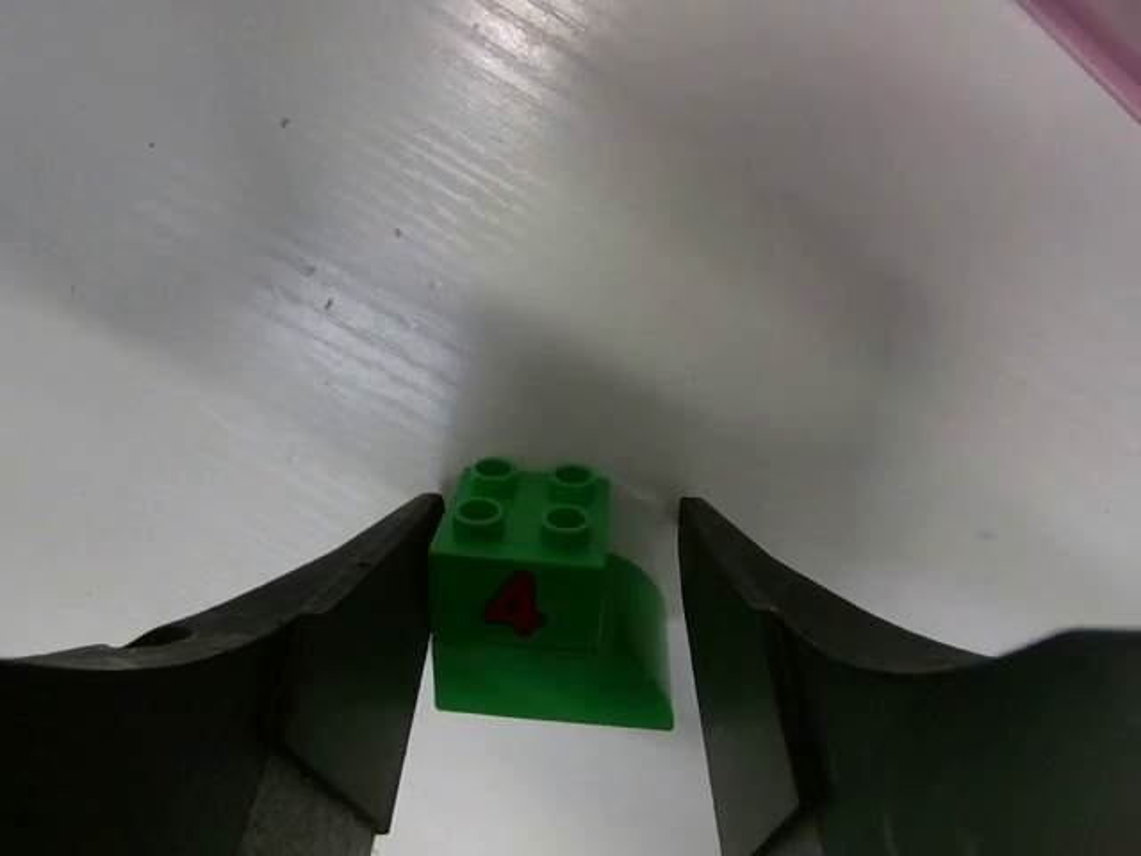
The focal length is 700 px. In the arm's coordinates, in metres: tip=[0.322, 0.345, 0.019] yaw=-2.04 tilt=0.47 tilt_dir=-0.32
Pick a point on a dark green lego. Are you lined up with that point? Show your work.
Dark green lego: at (548, 625)
Spot straight below the gripper: (558, 512)
Offset right in the image ≈ 0.001 m
Offset up in the image ≈ -0.006 m
Image right, in the arm's axes = (cos(yaw), sin(yaw)) = (cos(-2.04), sin(-2.04)) = (-0.452, -0.892)
Image up, in the arm's axes = (-sin(yaw), cos(yaw)) = (0.892, -0.452)
Move = offset right · image right + offset up · image up = 0.001 · (-0.452, -0.892) + (-0.006) · (0.892, -0.452) = (-0.006, 0.002) m
Target = tip + move = (0.322, 0.345) + (-0.006, 0.002) = (0.316, 0.347) m
Length of the move = √((-0.006)² + 0.002²) = 0.006 m
Lined up (within 0.02 m)? 0.006 < 0.02, so yes
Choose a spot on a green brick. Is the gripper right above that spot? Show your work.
Green brick: at (517, 557)
Spot straight below the gripper: (558, 512)
Offset right in the image ≈ -0.004 m
Offset up in the image ≈ 0.007 m, ignoring height (the point only appears below the landing spot because of the viewpoint)
Image right, in the arm's axes = (cos(yaw), sin(yaw)) = (cos(-2.04), sin(-2.04)) = (-0.452, -0.892)
Image up, in the arm's axes = (-sin(yaw), cos(yaw)) = (0.892, -0.452)
Move = offset right · image right + offset up · image up = -0.004 · (-0.452, -0.892) + 0.007 · (0.892, -0.452) = (0.008, 0.000) m
Target = tip + move = (0.322, 0.345) + (0.008, 0.000) = (0.330, 0.345) m
Length of the move = √(0.008² + 0.000²) = 0.008 m
Lined up (within 0.02 m)? 0.008 < 0.02, so yes
